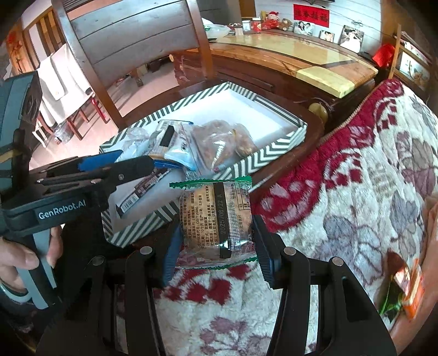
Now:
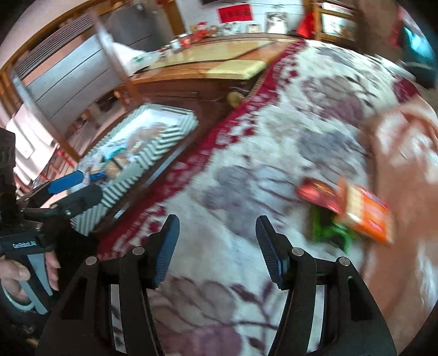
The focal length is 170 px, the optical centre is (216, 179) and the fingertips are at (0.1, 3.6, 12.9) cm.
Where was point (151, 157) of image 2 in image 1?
[248, 169]
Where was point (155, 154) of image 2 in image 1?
[255, 167]
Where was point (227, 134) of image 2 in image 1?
[335, 169]
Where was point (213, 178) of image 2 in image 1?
[322, 227]
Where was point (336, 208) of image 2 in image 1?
[407, 292]
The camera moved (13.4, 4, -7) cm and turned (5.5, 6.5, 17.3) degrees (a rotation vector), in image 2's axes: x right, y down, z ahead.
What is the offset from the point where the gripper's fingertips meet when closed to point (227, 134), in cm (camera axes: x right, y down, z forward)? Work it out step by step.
In image 1: (335, 169)
Lens distortion: too large to triangulate
Depth ~ 32.2 cm
Right of the camera ~ 2.0 cm
Down from the camera ~ -8.9 cm
Offset = (right, down, depth) - fingertips = (2.0, -8.9, 32.2) - (0.1, 3.6, 12.9) = (1.9, -12.5, 19.3) cm
Would closing now pinch that exact spot? no
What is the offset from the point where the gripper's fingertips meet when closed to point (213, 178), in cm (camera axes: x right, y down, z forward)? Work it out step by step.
In image 1: (322, 227)
Lens distortion: too large to triangulate
Depth ~ 26.1 cm
Right of the camera = (x - centre x) * depth / focal length = (213 - 216) * 26.1 / 170 = -0.5 cm
Down from the camera = (y - centre y) * depth / focal length = (178 - 179) * 26.1 / 170 = -0.2 cm
Offset = (right, down, depth) - fingertips = (-0.5, -0.2, 26.1) - (0.1, 3.6, 12.9) = (-0.6, -3.8, 13.2) cm
Would closing now pinch that exact spot? no
